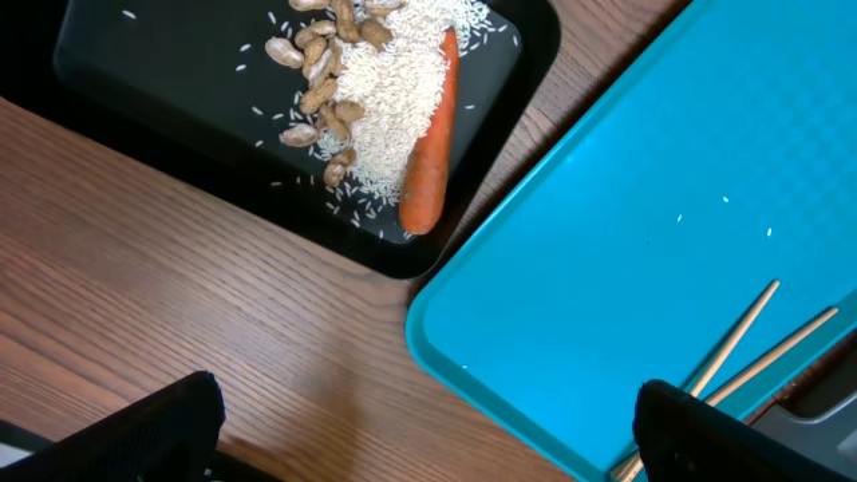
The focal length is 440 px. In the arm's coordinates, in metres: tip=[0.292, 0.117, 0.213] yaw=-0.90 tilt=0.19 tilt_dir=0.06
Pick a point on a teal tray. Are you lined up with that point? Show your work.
Teal tray: at (686, 202)
Going straight down, the gripper lands at: (394, 198)
Offset right in the image: about 0.217 m
Offset up in the image: about -0.005 m
Image right, in the arm's axes = (cos(yaw), sin(yaw)) = (cos(-0.90), sin(-0.90)) = (0.622, -0.783)
Image up, in the arm's axes = (-sin(yaw), cos(yaw)) = (0.783, 0.622)
Move = offset right * image right + offset up * image up = 0.217 * (0.622, -0.783) + (-0.005) * (0.783, 0.622) = (0.131, -0.173) m
Goal = tip + move = (0.292, 0.117) + (0.131, -0.173) = (0.423, -0.056) m
Distance to move = sqrt(0.131^2 + (-0.173)^2) = 0.217 m
Lined up (within 0.02 m)? 0.217 >= 0.02, so no
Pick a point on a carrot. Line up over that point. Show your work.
Carrot: at (423, 186)
Going straight down, the gripper lands at: (394, 198)
Offset right in the image: about 0.018 m
Offset up in the image: about 0.011 m
Image right, in the arm's axes = (cos(yaw), sin(yaw)) = (cos(-0.90), sin(-0.90)) = (0.622, -0.783)
Image up, in the arm's axes = (-sin(yaw), cos(yaw)) = (0.783, 0.622)
Move = offset right * image right + offset up * image up = 0.018 * (0.622, -0.783) + 0.011 * (0.783, 0.622) = (0.020, -0.007) m
Goal = tip + move = (0.292, 0.117) + (0.020, -0.007) = (0.312, 0.110) m
Distance to move = sqrt(0.020^2 + (-0.007)^2) = 0.021 m
Lined up before moving (within 0.02 m)? 0.021 >= 0.02, so no
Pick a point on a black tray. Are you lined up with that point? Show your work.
Black tray: at (85, 86)
Going straight down, the gripper lands at: (394, 198)
Offset right in the image: about -0.187 m
Offset up in the image: about 0.070 m
Image right, in the arm's axes = (cos(yaw), sin(yaw)) = (cos(-0.90), sin(-0.90)) = (0.622, -0.783)
Image up, in the arm's axes = (-sin(yaw), cos(yaw)) = (0.783, 0.622)
Move = offset right * image right + offset up * image up = -0.187 * (0.622, -0.783) + 0.070 * (0.783, 0.622) = (-0.062, 0.190) m
Goal = tip + move = (0.292, 0.117) + (-0.062, 0.190) = (0.230, 0.307) m
Distance to move = sqrt((-0.062)^2 + 0.190^2) = 0.200 m
Lined up (within 0.02 m)? 0.200 >= 0.02, so no
